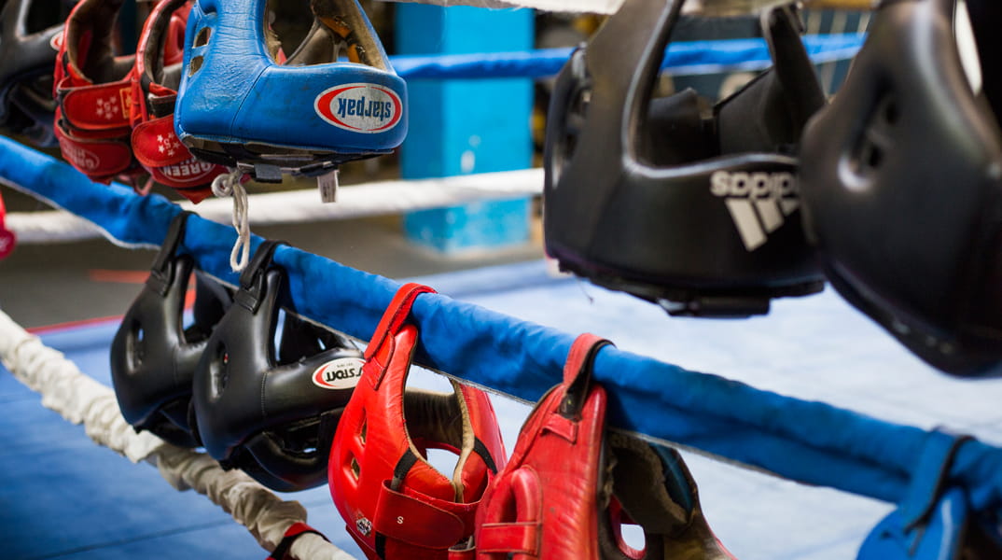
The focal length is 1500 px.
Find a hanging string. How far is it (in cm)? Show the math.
Position in the image: (239, 216)
Endpoints: (229, 169), (243, 270)
Apparent size = √((243 - 229)² + (270 - 169)²) = 102 px
Real size ≈ 10.5 cm
Depth = focal length × real size / apparent size = 1500 × 10.5 / 102 = 154.4 cm
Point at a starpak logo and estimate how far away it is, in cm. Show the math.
Position in the image: (360, 107)
Endpoints: (313, 104), (403, 110)
Apparent size = √((403 - 313)² + (110 - 104)²) = 90 px
Real size ≈ 8.2 cm
Depth = focal length × real size / apparent size = 1500 × 8.2 / 90 = 136.7 cm
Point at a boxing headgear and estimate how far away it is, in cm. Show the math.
Position in the image: (271, 385)
Endpoints: (261, 244), (280, 490)
Apparent size = √((280 - 261)² + (490 - 244)²) = 247 px
Real size ≈ 25.2 cm
Depth = focal length × real size / apparent size = 1500 × 25.2 / 247 = 153.0 cm
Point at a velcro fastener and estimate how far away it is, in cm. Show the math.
Position in the image: (416, 520)
Endpoints: (376, 506), (464, 536)
Apparent size = √((464 - 376)² + (536 - 506)²) = 93 px
Real size ≈ 8.4 cm
Depth = focal length × real size / apparent size = 1500 × 8.4 / 93 = 135.5 cm
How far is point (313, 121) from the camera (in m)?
1.36
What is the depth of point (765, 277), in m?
1.08
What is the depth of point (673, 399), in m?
1.16
